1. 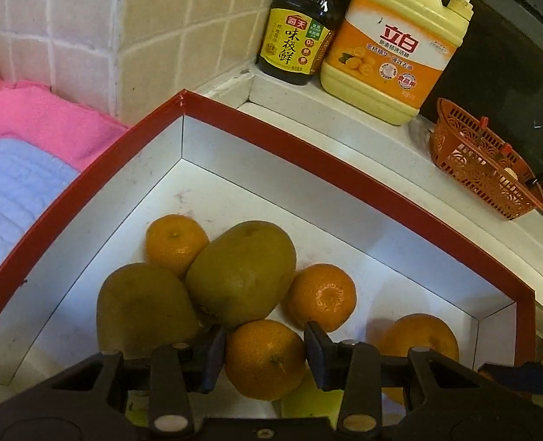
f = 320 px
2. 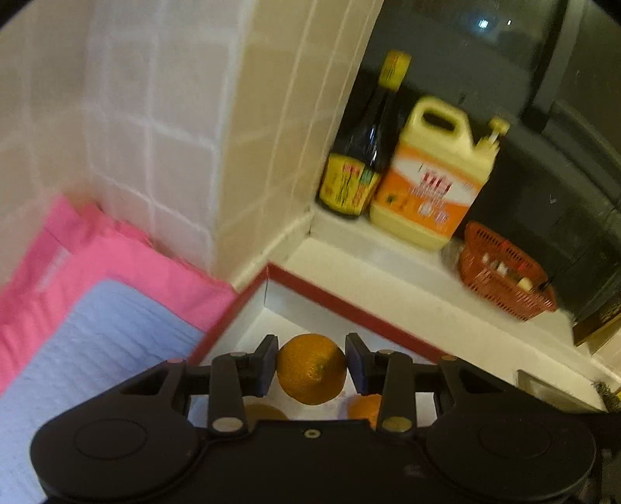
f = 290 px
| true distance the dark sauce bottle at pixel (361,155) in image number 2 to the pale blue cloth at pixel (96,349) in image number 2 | 15.7 inches |
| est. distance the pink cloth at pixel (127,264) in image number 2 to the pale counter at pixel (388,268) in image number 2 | 14.6 inches |
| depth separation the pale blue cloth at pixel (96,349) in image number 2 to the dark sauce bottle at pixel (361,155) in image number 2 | 6.8 inches |
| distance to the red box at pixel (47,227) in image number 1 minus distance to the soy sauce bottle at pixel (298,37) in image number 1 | -8.5 inches |
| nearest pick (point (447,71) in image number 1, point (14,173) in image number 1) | Point (14,173) in image number 1 |
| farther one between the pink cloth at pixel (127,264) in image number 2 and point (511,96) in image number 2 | Point (511,96) in image number 2 |
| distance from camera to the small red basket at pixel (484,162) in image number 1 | 13.3 inches |
